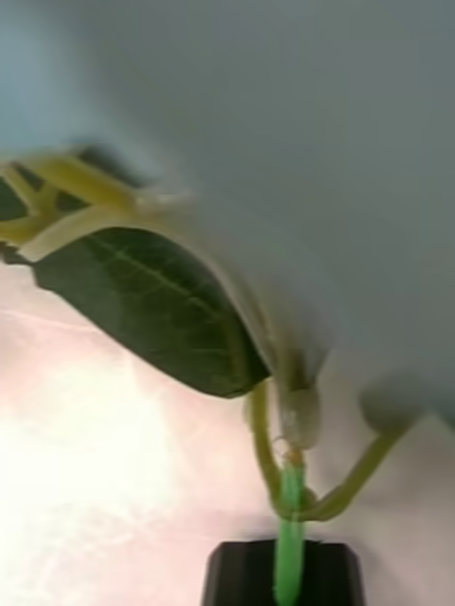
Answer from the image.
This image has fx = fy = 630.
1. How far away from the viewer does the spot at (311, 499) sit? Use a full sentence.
The estimated depth of the spot at (311, 499) from the camera is 10.9 cm.
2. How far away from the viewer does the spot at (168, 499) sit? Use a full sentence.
The spot at (168, 499) sits 11.4 cm from the camera.
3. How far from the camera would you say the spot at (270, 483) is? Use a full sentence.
Seen from the camera, the spot at (270, 483) lies at a depth of 10.8 cm.
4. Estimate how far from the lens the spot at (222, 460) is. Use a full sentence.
The spot at (222, 460) has a depth from the camera of 10.9 cm.
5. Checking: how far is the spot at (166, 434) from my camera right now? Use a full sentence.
The spot at (166, 434) appears at a camera distance of 11.1 cm.
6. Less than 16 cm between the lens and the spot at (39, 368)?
Yep.
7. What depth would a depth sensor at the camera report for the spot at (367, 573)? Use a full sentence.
The estimated depth of the spot at (367, 573) from the camera is 11.0 cm.
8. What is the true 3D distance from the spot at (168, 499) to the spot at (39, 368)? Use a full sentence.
The distance separating the spot at (168, 499) and the spot at (39, 368) is roughly 3.2 cm.
